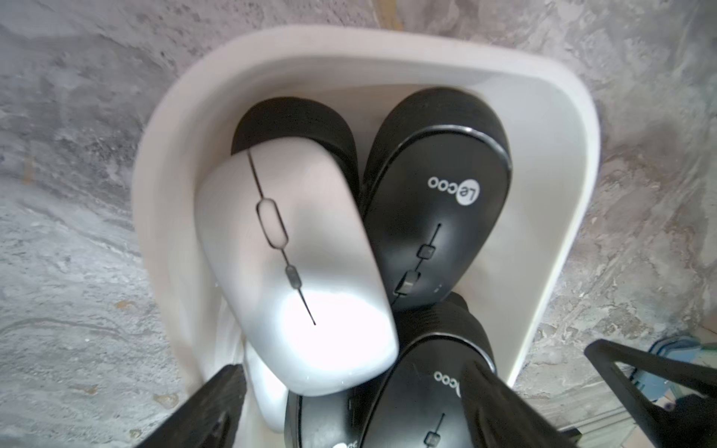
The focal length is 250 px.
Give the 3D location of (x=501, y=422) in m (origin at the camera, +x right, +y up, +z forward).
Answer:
(0.042, -0.051, 0.070)

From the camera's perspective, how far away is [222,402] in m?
0.08

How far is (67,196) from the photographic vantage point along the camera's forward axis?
10.9 centimetres

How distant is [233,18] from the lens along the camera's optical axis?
101 mm

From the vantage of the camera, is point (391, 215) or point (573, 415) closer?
point (391, 215)

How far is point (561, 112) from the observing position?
0.09m

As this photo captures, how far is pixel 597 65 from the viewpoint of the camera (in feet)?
0.51

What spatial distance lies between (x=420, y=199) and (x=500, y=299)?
9.9 centimetres

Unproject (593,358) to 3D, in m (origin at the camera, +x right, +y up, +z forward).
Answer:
(0.159, -0.080, 0.165)

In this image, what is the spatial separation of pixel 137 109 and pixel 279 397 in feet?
0.53

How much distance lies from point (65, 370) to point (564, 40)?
33.1 centimetres

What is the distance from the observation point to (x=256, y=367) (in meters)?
0.15

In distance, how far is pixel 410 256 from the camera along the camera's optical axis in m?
0.10

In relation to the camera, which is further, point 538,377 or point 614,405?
point 614,405

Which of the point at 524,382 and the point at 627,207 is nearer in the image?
the point at 627,207

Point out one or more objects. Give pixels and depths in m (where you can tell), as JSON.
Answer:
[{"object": "silver mouse", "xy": [294, 252]}, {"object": "black mice", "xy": [437, 194], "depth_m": 0.092}]

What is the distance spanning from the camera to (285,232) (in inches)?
3.15

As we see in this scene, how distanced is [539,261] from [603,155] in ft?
0.42
